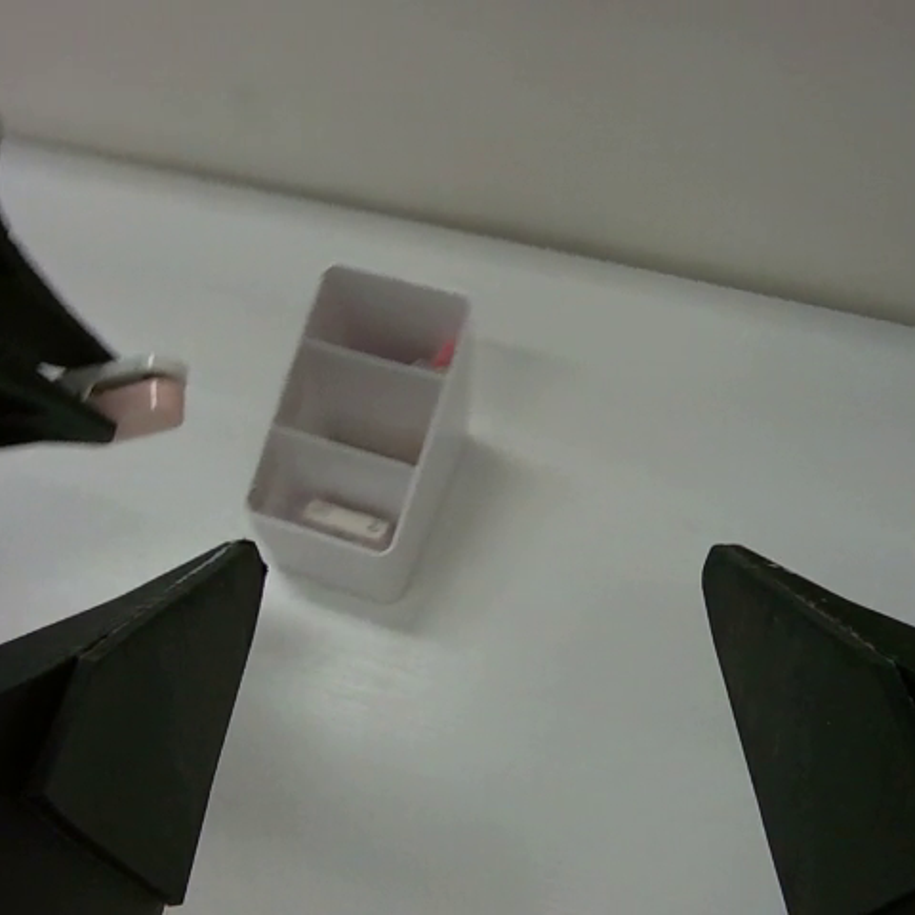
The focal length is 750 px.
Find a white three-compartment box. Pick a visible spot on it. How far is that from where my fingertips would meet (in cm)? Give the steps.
Where the fingertips would meet: pixel (477, 559), depth: about 14.9 cm
White three-compartment box: pixel (366, 433), depth: about 50.1 cm
Ahead = object depth - fingertip depth = 50.1 - 14.9 = 35.2 cm
Right of the fingertips: about -7.4 cm
Down from the fingertips: about -3.5 cm
Straight-line distance = sqrt(ahead^2 + right^2 + down^2) = sqrt(35.2^2 + (-7.4)^2 + (-3.5)^2) = 36.1 cm
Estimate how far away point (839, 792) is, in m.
0.093
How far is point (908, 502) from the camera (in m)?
0.515
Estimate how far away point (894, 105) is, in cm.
48.7
